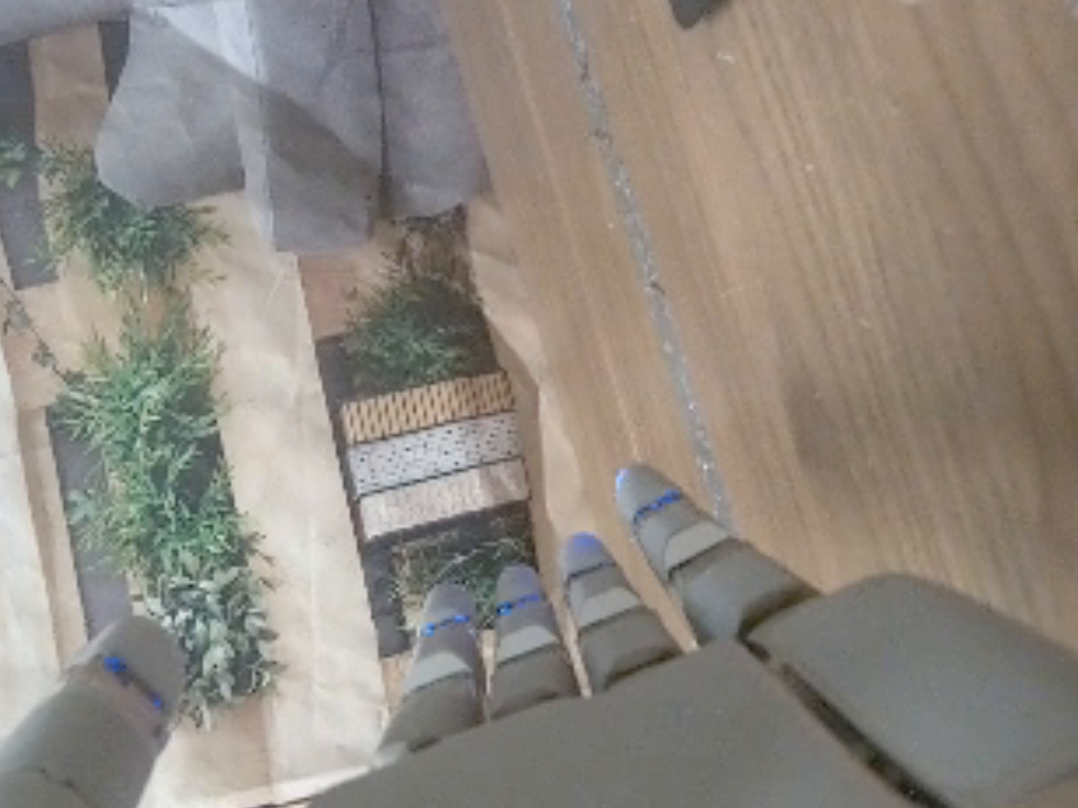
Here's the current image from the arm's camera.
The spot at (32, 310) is 33 cm above the table.
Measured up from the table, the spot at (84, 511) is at 34 cm.
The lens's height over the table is 10 cm.
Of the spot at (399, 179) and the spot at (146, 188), the spot at (146, 188) is higher.
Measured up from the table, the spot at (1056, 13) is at 0 cm.
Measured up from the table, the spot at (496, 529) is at 7 cm.
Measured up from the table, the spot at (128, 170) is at 24 cm.
